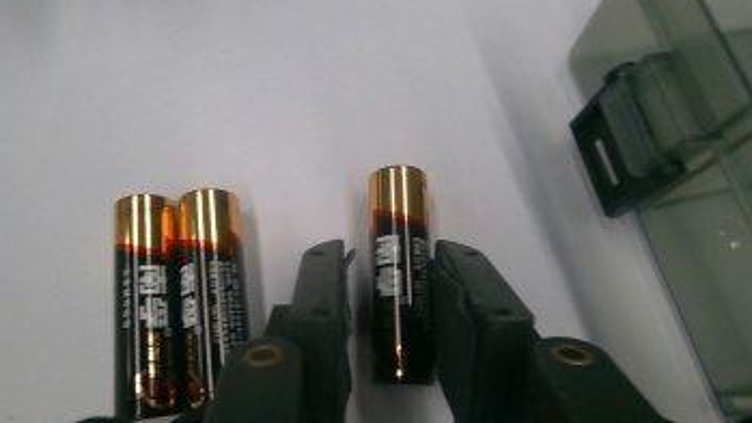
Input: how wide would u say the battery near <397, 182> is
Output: roughly 1 cm
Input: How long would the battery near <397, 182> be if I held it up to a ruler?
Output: roughly 4 cm
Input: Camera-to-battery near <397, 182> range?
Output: roughly 9 cm
